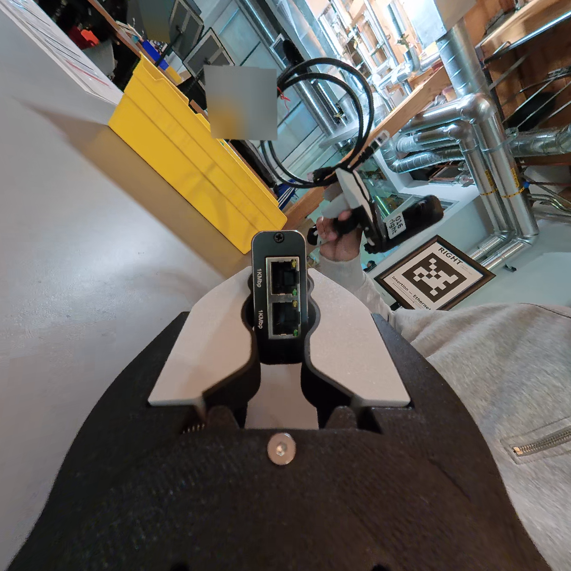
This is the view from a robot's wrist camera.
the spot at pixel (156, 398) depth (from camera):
64 millimetres
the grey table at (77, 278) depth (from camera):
142 millimetres
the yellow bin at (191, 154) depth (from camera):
353 millimetres
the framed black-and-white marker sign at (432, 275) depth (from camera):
883 millimetres
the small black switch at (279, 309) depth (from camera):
96 millimetres
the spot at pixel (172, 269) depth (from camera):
226 millimetres
